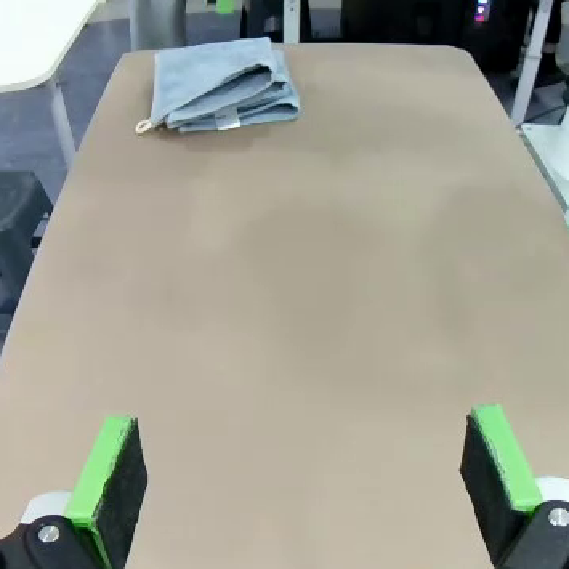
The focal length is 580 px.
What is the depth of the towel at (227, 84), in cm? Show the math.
Physical size ≈ 19.5 cm
Edges: (153, 94), (288, 77)
Apparent size = √((288 - 153)² + (94 - 77)²) = 136 px
Distance from the camera = focal length × physical size / apparent size = 580 × 19.5 / 136 = 83.2 cm
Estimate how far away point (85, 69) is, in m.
2.74
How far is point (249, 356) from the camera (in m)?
0.50
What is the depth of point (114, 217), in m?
0.63
